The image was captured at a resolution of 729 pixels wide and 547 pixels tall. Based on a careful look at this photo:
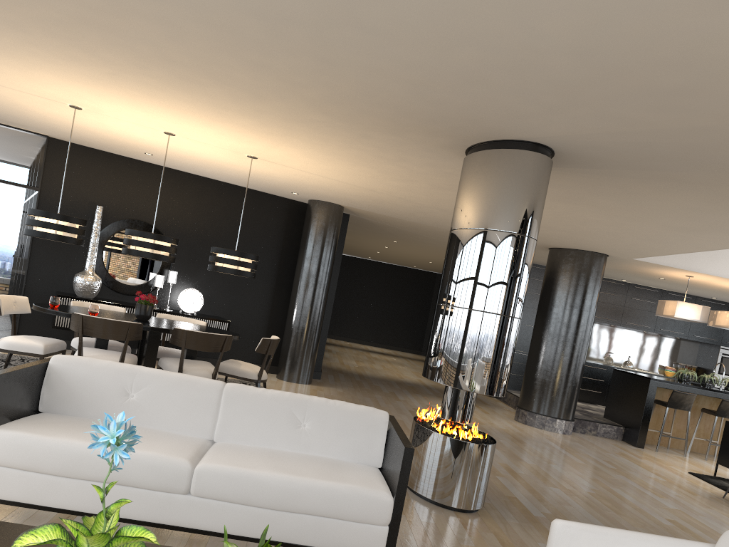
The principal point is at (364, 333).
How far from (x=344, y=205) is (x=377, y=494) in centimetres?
686

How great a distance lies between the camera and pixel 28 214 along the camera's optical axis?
5.98 m

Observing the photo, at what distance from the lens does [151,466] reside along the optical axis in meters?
2.91

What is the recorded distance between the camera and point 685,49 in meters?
2.74

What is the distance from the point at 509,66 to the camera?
10.7 ft

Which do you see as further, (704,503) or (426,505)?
(704,503)

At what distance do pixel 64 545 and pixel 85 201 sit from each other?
25.5 ft

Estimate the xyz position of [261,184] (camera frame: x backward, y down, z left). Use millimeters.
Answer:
(-8782, -2090, 1438)

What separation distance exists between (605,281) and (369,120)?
9.05 metres

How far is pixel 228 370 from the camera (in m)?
6.92

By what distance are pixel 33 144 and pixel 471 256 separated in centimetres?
638

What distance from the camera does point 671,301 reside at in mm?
9795

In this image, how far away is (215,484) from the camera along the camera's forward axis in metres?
2.94

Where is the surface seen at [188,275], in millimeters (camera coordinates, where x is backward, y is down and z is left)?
(-9170, -853, 2571)

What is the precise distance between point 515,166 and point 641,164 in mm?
909

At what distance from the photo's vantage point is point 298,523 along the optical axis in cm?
300

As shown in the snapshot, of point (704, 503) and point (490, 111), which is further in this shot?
point (704, 503)

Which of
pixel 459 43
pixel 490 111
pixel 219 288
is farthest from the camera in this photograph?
pixel 219 288

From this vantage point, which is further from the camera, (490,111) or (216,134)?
(216,134)

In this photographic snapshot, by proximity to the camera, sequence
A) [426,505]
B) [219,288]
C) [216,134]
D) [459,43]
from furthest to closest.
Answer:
[219,288]
[216,134]
[426,505]
[459,43]

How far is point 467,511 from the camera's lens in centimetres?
467

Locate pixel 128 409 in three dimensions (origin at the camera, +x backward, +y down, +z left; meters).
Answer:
(-3.48, 0.42, 1.31)

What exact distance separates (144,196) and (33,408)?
5990mm
